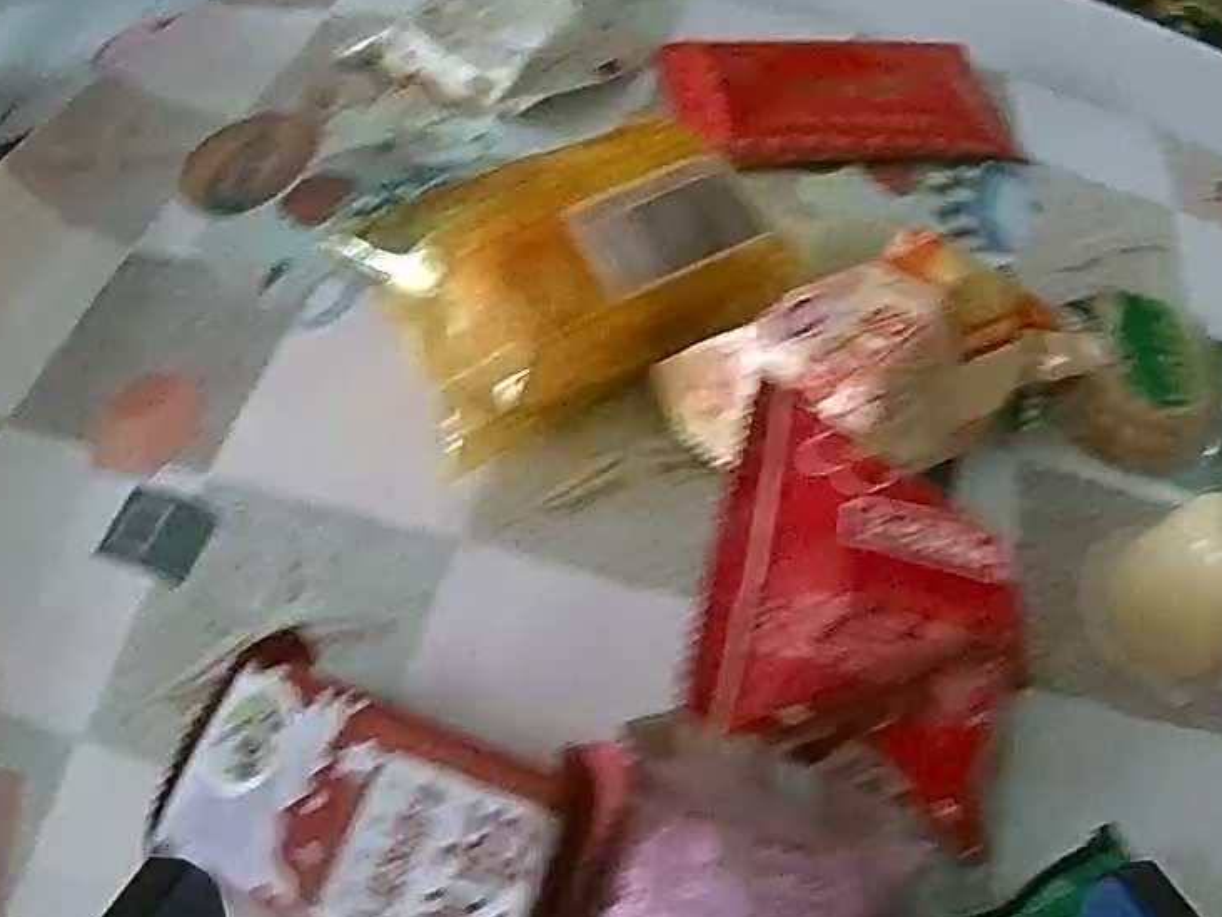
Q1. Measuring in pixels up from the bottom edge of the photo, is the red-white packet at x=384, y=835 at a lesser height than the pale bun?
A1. Yes

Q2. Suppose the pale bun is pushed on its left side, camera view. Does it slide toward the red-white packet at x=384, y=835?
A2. No

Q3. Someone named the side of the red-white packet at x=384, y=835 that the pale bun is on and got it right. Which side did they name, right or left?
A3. Right

